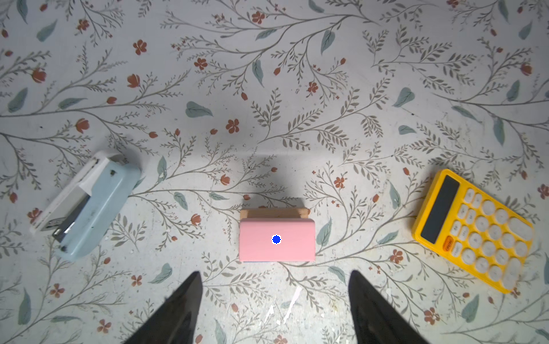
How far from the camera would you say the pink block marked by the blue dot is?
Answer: 151 mm, roughly.
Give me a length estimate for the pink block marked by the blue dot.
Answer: 59 mm.
